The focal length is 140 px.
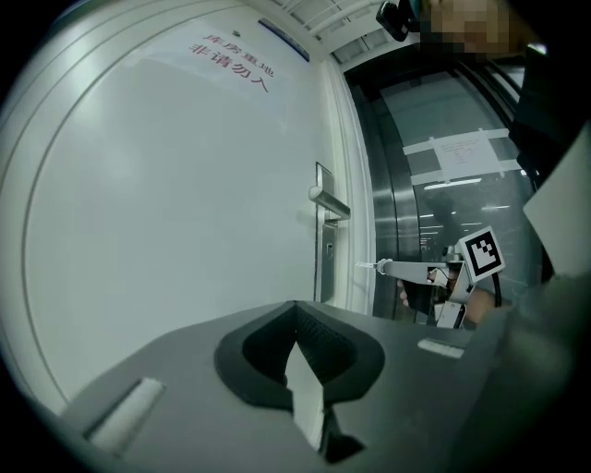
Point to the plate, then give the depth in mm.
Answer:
(323, 248), 290 mm

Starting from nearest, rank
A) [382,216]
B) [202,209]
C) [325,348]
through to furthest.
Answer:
[325,348]
[202,209]
[382,216]

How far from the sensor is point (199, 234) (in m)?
0.139

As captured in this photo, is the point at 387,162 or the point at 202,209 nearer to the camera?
the point at 202,209

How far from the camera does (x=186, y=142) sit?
123 mm

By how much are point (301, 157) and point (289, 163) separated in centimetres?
4.6

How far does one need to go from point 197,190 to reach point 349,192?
0.348 metres

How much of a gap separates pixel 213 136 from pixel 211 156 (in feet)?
0.107

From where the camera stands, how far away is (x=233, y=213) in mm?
169

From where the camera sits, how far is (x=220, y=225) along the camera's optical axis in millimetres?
156

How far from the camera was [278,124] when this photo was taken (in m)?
0.231

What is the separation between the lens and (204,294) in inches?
5.35

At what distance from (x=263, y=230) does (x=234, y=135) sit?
14.9 centimetres

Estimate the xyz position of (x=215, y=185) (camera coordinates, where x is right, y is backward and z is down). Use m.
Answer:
(-0.098, -0.153, -0.060)

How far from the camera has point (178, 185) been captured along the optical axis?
122 mm

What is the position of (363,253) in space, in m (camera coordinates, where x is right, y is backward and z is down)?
(0.188, -0.360, 0.055)

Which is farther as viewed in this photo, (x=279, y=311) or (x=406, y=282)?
(x=406, y=282)

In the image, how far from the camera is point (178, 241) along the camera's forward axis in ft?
0.399
